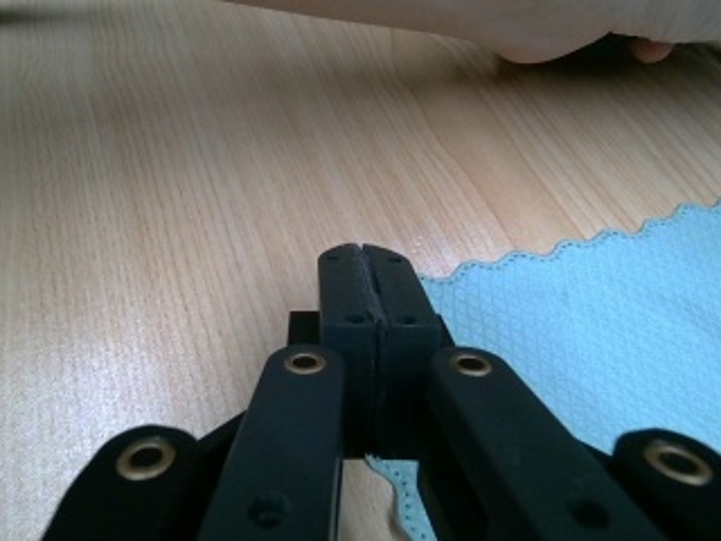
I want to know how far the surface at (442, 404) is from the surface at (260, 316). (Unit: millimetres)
56 millimetres.

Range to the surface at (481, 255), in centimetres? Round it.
13 centimetres.

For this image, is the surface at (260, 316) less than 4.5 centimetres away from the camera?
Nope.

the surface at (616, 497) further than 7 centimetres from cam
Nope.

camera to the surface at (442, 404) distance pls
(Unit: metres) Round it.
0.07 metres.

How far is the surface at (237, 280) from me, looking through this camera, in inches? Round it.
5 inches.

